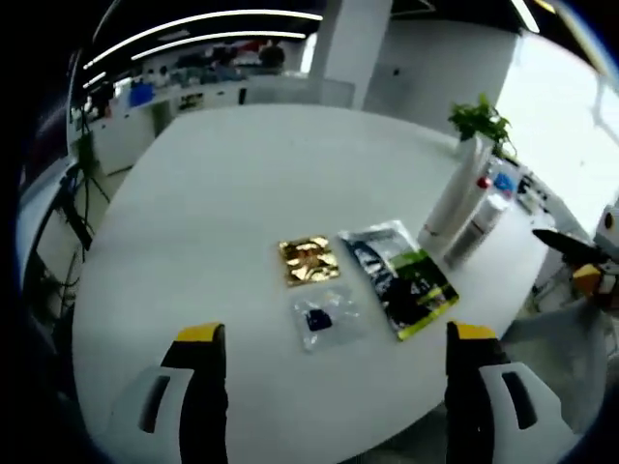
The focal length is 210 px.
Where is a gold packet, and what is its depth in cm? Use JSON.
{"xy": [310, 261], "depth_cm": 23.6}
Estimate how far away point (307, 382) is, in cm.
14.4
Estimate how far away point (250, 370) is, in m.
0.141
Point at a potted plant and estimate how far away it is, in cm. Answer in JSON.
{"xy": [480, 118], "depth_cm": 64.1}
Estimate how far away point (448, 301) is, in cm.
22.4
